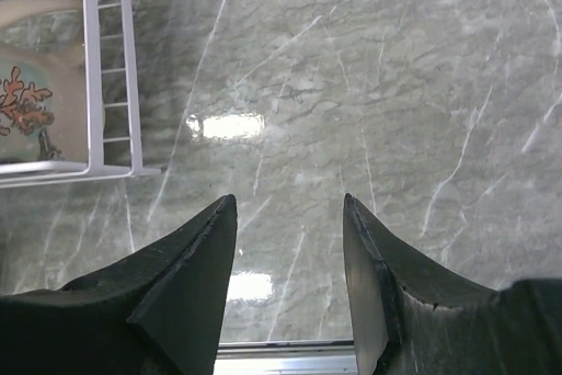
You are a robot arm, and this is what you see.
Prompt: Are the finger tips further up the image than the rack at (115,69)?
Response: No.

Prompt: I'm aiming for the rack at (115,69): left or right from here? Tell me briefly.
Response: Confirmed: left.

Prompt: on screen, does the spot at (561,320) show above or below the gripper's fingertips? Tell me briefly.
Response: In the image, the spot at (561,320) is below the gripper's fingertips.

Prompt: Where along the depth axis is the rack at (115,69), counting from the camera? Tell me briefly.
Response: Depth: 369 millimeters.

